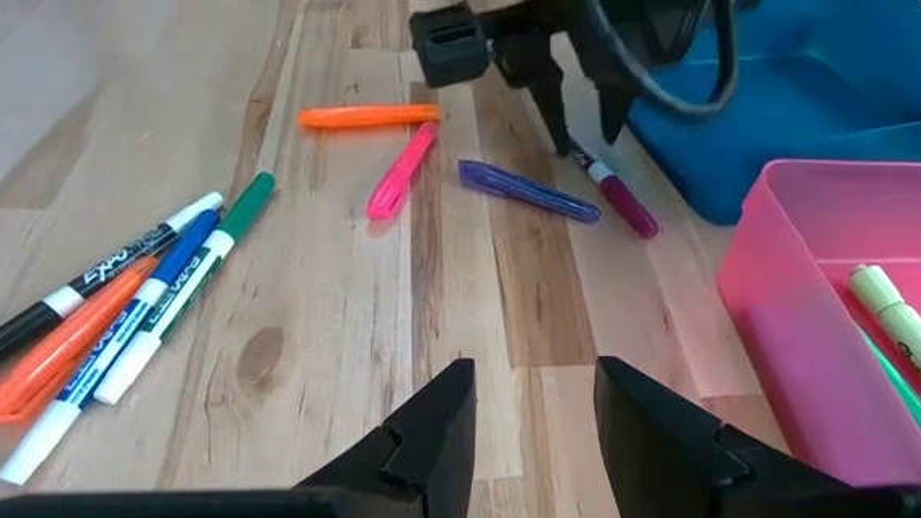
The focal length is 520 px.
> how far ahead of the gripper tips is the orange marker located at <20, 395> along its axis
About 7.3 centimetres.
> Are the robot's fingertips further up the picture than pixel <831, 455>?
Yes.
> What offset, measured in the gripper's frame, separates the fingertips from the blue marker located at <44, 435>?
The move is 17.5 centimetres left, 6.1 centimetres down and 6.1 centimetres forward.
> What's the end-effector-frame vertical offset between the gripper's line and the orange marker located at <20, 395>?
5.1 centimetres down in the tool frame.
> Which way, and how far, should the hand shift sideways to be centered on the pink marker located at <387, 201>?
Just about 6.8 centimetres left.
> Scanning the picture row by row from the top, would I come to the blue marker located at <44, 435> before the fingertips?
No.
